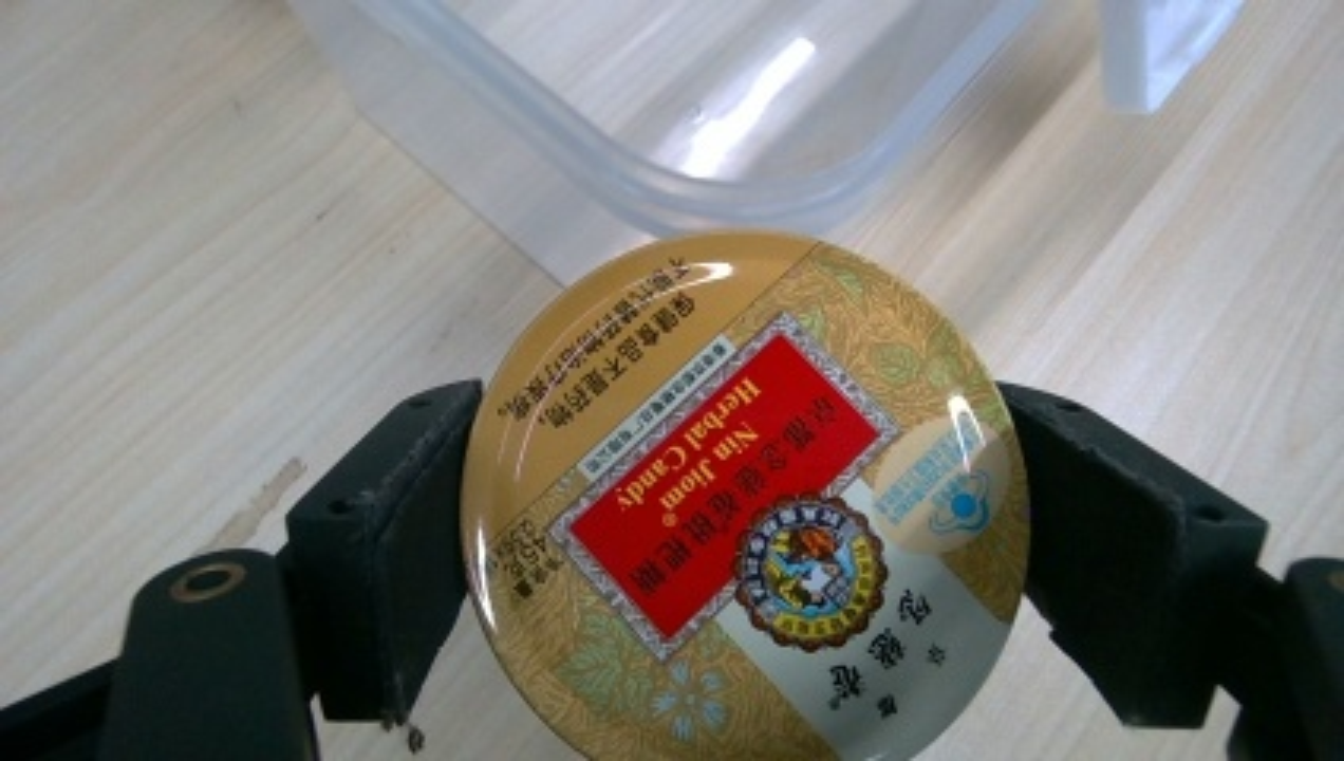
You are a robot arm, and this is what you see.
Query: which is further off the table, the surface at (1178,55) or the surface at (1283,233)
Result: The surface at (1178,55)
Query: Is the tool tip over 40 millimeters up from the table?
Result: Yes
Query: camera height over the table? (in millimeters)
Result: About 198 millimeters
